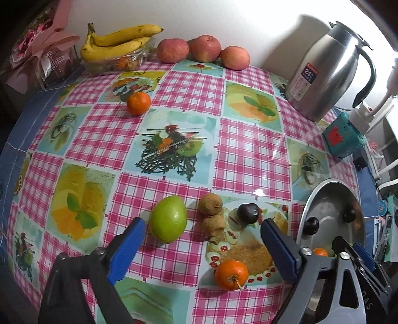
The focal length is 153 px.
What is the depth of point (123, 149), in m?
0.198
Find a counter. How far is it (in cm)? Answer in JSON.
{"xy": [173, 82], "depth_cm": 25.9}
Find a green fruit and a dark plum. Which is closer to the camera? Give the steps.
Green fruit: at (169, 219), depth: about 13.9 cm
Dark plum: at (248, 213), depth: about 16.6 cm
Depths: 13.9 < 16.6
Closer to the camera: green fruit
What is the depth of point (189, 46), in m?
0.280
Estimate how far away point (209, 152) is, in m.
0.211
